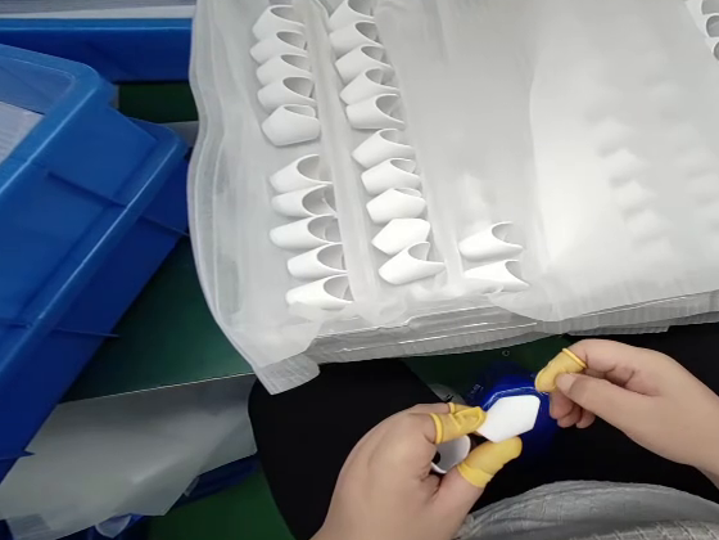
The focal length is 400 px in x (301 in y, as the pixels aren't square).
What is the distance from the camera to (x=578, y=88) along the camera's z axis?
0.937 ft

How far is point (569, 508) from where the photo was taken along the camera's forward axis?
0.797 feet

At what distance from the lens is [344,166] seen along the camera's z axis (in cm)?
30.3

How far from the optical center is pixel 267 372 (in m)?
0.302

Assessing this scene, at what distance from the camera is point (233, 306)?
263mm

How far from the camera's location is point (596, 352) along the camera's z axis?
0.192m

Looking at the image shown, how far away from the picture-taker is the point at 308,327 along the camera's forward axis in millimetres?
245

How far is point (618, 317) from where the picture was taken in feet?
0.775

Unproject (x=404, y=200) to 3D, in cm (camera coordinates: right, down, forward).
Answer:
(3.0, -6.1, 28.9)

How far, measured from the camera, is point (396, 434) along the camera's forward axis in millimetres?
190

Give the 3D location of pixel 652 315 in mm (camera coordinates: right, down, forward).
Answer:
(195, 37, 230)

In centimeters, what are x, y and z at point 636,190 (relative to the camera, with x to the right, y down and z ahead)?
(17.6, -7.6, 23.6)
